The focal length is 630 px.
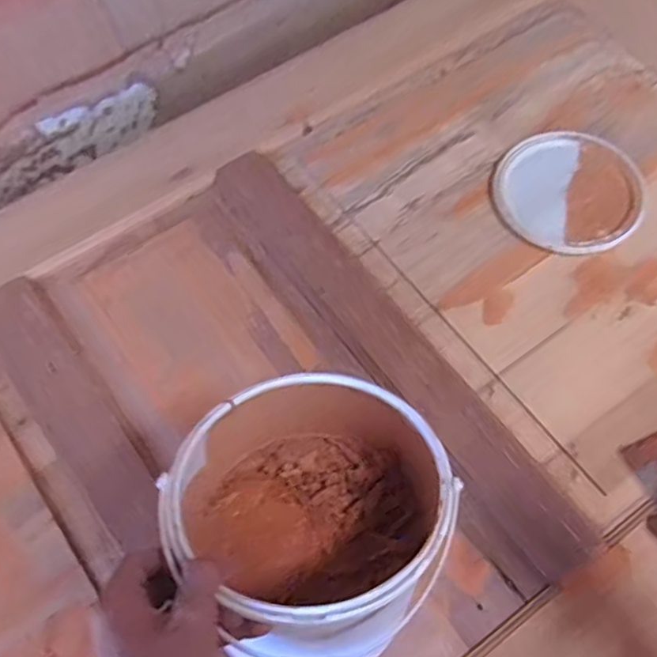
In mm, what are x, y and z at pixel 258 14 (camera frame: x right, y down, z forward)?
(-99, -464, 1049)

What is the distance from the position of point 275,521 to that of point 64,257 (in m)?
0.470

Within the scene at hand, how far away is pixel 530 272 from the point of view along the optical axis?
70.6 cm

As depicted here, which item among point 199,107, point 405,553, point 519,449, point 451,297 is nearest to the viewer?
point 405,553

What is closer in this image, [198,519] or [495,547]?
[198,519]

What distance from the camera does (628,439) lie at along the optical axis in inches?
24.26

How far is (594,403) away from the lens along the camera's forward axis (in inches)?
25.05

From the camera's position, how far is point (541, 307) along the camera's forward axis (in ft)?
2.257

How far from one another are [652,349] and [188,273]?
526 mm

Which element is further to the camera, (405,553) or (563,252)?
(563,252)

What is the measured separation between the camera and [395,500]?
0.483m

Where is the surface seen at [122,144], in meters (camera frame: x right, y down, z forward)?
(-0.304, -0.268, 1.043)

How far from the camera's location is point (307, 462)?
0.513 m

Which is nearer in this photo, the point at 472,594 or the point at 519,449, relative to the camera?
the point at 472,594

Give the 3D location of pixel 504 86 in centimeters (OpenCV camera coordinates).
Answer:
(22.9, -30.4, 84.0)

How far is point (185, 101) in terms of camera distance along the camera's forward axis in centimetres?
106.0

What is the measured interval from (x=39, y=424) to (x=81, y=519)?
0.116m

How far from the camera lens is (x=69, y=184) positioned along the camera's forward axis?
3.279 feet

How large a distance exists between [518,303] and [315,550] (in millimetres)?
370

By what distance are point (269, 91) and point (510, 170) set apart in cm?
44.6

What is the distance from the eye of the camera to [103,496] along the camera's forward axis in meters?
0.629

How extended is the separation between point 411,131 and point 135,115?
1.412 feet

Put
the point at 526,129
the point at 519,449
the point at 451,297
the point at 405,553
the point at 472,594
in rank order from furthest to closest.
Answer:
the point at 526,129
the point at 451,297
the point at 519,449
the point at 472,594
the point at 405,553
